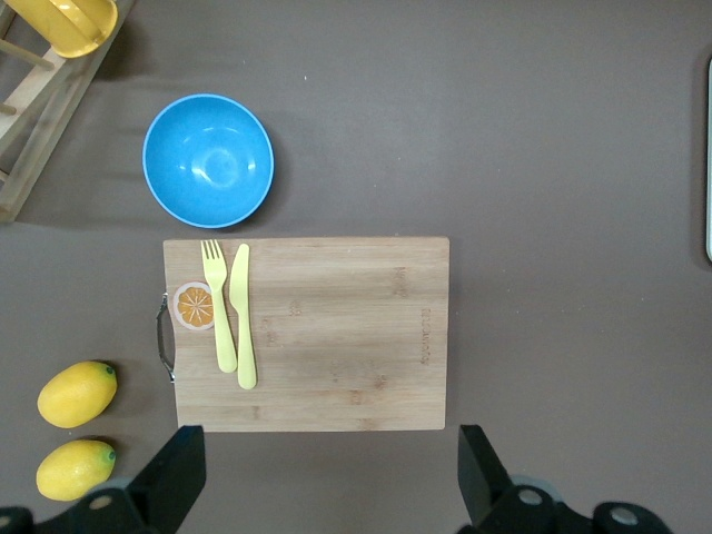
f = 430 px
the orange seen at 191,299 horizontal side vs hand - Left
the orange seen at 191,299 ahead of fingertips along the gripper's axis - 33.3 cm
forward gap from the gripper tips along the tool axis to the wooden cutting board seen at 349,310 - 34.1 cm
